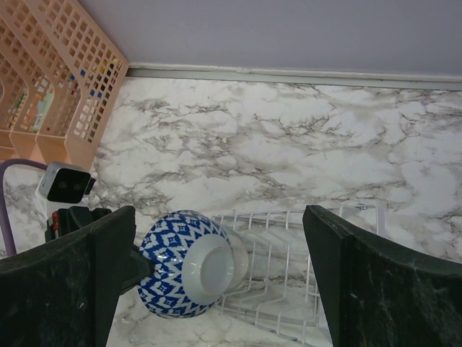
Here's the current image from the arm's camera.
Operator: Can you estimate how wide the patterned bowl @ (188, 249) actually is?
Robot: 8.1 centimeters
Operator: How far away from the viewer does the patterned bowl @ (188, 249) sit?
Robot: 27.6 centimeters
